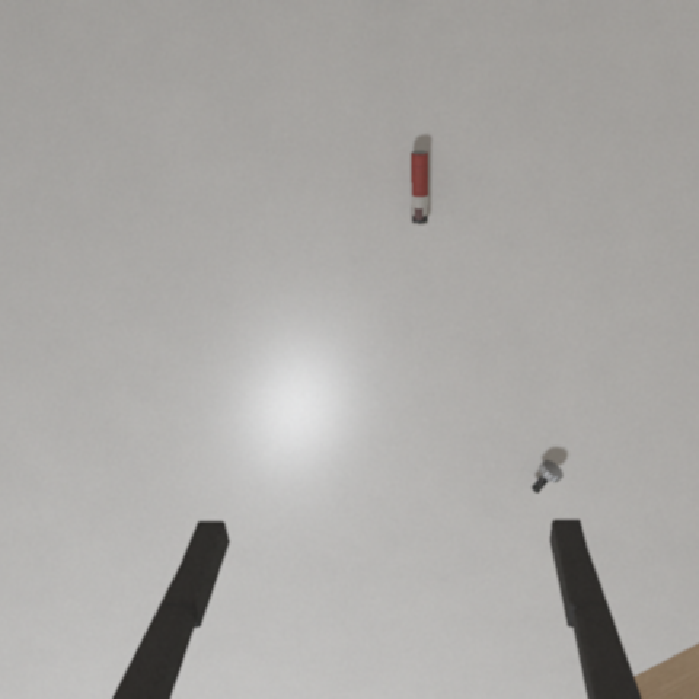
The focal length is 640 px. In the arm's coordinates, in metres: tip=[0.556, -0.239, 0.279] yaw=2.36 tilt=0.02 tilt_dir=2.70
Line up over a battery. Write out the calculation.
Battery: pixel (420, 188)
Spot straight below the gripper: (407, 164)
Offset right in the image ≈ 0.008 m
Offset up in the image ≈ -0.012 m
Image right, in the arm's axes = (cos(yaw), sin(yaw)) = (cos(2.36), sin(2.36)) = (-0.710, 0.704)
Image up, in the arm's axes = (-sin(yaw), cos(yaw)) = (-0.704, -0.710)
Move = offset right * image right + offset up * image up = 0.008 * (-0.710, 0.704) + (-0.012) * (-0.704, -0.710) = (0.003, 0.014) m
Goal = tip + move = (0.556, -0.239) + (0.003, 0.014) = (0.559, -0.225) m
Length of the move = sqrt(0.003^2 + 0.014^2) = 0.014 m
Lined up already (within 0.02 m)? 0.014 < 0.02, so yes
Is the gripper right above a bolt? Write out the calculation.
Bolt: pixel (546, 474)
Spot straight below the gripper: (407, 164)
Offset right in the image ≈ 0.101 m
Offset up in the image ≈ -0.237 m
Image right, in the arm's axes = (cos(yaw), sin(yaw)) = (cos(2.36), sin(2.36)) = (-0.710, 0.704)
Image up, in the arm's axes = (-sin(yaw), cos(yaw)) = (-0.704, -0.710)
Move = offset right * image right + offset up * image up = 0.101 * (-0.710, 0.704) + (-0.237) * (-0.704, -0.710) = (0.095, 0.239) m
Goal = tip + move = (0.556, -0.239) + (0.095, 0.239) = (0.651, 0.000) m
Length of the move = sqrt(0.095^2 + 0.239^2) = 0.257 m
Lined up (within 0.02 m)? 0.257 >= 0.02, so no
